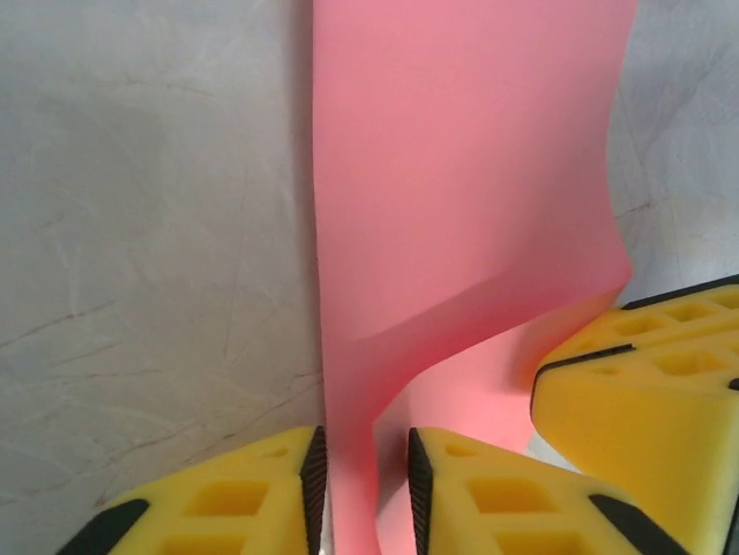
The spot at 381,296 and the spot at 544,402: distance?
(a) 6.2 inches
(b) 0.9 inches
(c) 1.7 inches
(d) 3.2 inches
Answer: c
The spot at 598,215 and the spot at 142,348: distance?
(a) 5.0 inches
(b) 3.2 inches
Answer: a
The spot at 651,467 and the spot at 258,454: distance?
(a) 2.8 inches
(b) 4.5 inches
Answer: a
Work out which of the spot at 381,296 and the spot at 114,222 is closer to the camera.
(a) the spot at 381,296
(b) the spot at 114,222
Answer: b
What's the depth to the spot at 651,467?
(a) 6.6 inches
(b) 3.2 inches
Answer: b
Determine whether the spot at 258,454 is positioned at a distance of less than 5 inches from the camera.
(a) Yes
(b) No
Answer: a
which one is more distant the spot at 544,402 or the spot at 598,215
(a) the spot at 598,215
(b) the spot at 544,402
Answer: a
